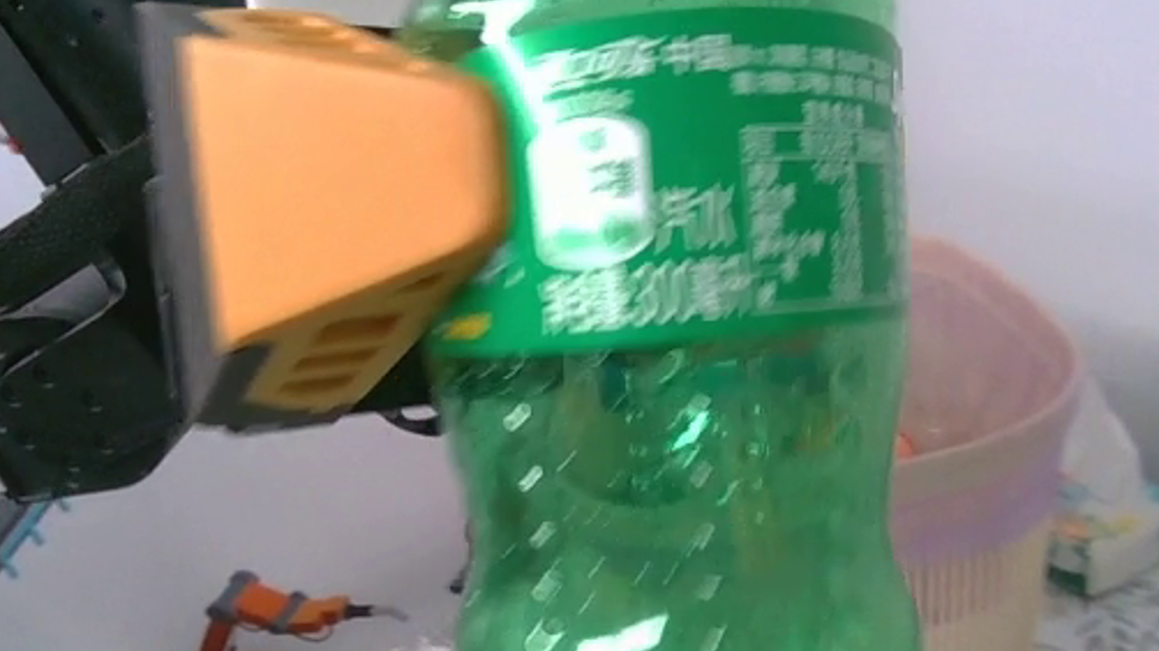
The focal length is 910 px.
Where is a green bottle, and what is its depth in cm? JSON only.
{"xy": [668, 370], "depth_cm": 9.2}
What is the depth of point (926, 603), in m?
0.410
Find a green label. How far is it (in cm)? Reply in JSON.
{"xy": [709, 155], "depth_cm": 8.7}
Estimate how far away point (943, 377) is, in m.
0.525
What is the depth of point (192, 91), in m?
0.097
